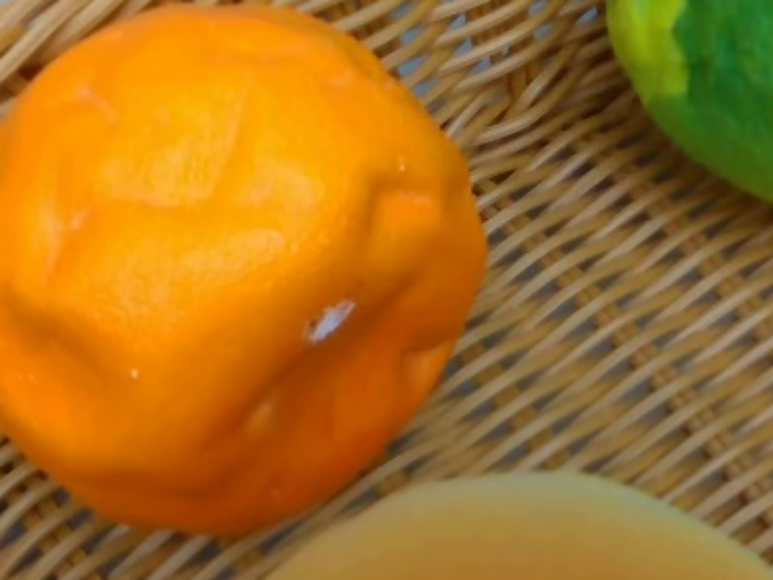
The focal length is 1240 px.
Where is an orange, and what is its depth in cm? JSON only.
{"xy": [217, 266], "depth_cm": 15.4}
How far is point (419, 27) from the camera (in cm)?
20.5
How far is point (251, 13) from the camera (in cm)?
16.9
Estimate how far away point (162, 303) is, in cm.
15.3
